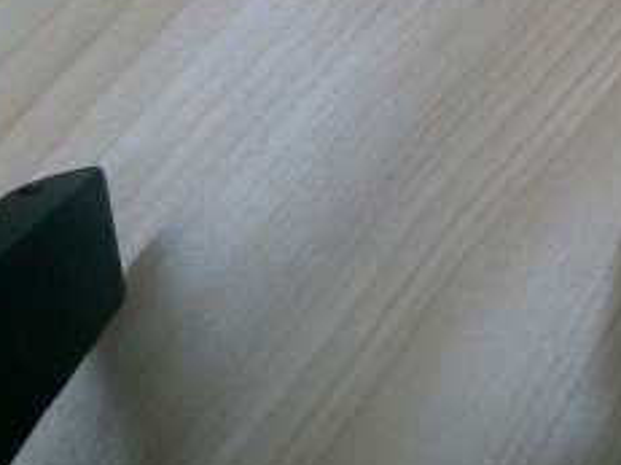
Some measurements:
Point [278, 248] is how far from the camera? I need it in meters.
0.100
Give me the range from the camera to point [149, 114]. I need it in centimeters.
11.1
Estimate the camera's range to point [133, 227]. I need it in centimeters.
10.3
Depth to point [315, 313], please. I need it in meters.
0.096
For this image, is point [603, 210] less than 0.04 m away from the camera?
No.
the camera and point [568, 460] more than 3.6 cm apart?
Yes.
